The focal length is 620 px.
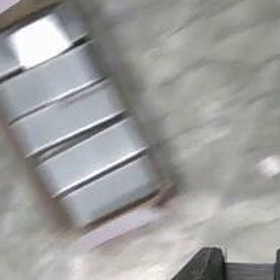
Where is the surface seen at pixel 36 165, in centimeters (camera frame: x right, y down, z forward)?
(-3.4, 0.9, 22.5)

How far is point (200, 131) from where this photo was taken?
212mm

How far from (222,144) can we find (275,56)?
1.36 inches

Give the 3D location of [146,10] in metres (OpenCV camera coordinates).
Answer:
(0.003, -0.042, 0.210)

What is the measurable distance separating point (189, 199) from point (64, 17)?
2.83 inches

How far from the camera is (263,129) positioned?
20.7cm

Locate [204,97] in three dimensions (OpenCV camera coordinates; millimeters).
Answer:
(22, -14, 210)

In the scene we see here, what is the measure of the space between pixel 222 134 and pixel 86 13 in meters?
0.060

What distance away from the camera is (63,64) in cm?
20.9

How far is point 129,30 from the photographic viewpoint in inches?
8.37

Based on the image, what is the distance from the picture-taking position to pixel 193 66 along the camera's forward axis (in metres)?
0.209

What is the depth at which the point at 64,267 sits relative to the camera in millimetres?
232

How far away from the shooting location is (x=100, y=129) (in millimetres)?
214

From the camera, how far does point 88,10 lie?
0.215m

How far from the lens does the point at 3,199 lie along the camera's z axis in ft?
0.763

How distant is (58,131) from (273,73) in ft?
0.243

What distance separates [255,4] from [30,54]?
0.073 m
